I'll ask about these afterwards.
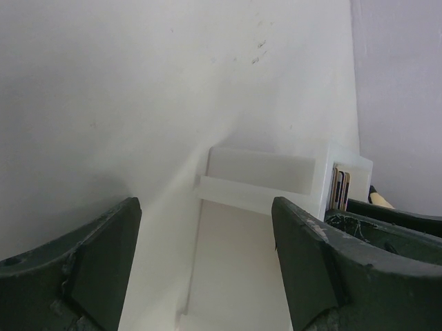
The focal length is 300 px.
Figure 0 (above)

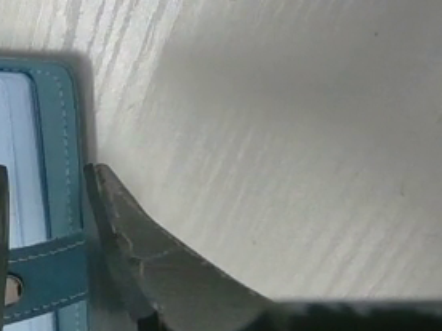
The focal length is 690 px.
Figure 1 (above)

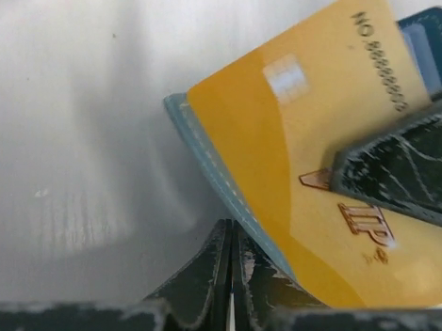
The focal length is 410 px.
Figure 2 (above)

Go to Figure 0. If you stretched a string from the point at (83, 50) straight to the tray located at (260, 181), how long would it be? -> That's roughly 11 centimeters.
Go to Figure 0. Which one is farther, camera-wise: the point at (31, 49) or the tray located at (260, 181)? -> The tray located at (260, 181), it's more distant.
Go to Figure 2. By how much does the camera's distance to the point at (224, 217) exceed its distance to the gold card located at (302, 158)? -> 5 centimeters farther.
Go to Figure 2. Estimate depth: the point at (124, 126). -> That's 13 centimeters.
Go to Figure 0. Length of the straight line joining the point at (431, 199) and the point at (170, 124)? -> Somewhere around 56 centimeters.
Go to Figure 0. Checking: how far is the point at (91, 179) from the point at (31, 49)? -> Just about 6 centimeters.
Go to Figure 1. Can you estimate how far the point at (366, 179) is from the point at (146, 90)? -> Estimated: 6 centimeters.
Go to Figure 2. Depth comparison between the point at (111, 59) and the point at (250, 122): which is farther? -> Probably the point at (111, 59).
